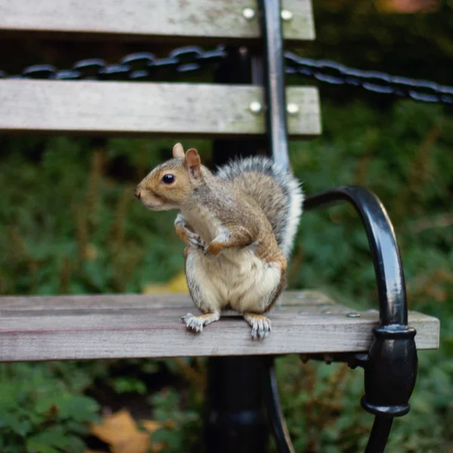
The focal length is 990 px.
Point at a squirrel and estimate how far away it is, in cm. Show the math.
Pixel: (229, 231)
Opposite edges: (192, 148), (266, 335)
Size in pixels = sqrt((266 - 192)^2 + (335 - 148)^2) = 201 px
Physical size: about 21.0 cm
Distance = focal length * physical size / size in pixels = 990 * 21.0 / 201 = 103.4 cm
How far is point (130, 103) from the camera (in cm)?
125.3
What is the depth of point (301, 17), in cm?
133.5
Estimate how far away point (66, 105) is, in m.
1.239
